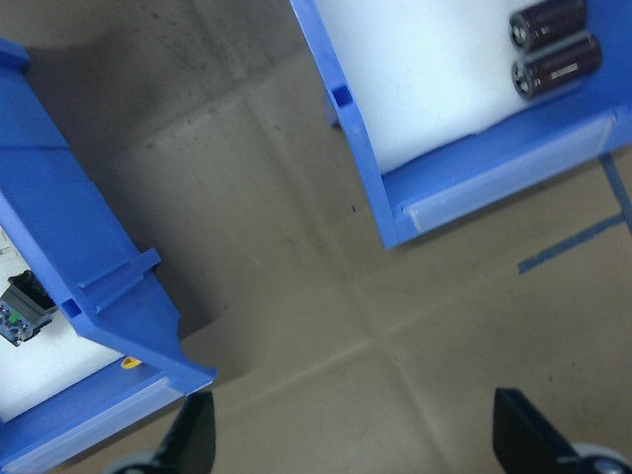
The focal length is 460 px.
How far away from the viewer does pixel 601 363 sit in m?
0.417

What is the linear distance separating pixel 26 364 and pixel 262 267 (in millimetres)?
219

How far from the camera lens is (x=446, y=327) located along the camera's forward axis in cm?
41.0

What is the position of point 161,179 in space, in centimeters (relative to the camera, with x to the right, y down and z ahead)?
(-13.3, -4.8, 38.4)

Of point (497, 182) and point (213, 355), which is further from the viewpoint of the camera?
point (213, 355)

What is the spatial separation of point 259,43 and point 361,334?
26.1 cm

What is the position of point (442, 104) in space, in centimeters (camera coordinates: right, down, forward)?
(9.6, -10.3, 35.7)

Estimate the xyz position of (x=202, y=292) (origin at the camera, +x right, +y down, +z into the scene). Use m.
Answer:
(-0.103, 0.050, 0.403)

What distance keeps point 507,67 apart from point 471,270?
0.549 ft

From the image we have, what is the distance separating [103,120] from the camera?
1.232 feet

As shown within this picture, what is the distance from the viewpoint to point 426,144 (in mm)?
363

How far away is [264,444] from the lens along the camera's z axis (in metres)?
0.430

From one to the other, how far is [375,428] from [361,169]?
265 millimetres

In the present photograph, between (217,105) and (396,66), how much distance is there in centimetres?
14.6

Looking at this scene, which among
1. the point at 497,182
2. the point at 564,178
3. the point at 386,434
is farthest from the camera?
the point at 386,434

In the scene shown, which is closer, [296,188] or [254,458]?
[296,188]

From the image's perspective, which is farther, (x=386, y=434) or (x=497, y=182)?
(x=386, y=434)

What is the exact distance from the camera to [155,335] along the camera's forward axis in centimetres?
33.0

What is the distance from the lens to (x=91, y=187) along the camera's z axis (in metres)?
0.375

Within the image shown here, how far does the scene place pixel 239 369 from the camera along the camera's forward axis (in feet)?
1.365

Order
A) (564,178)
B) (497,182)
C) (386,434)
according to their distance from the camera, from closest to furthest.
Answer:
(497,182), (564,178), (386,434)

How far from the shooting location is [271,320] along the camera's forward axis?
40.8 cm

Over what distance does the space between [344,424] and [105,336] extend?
0.244m
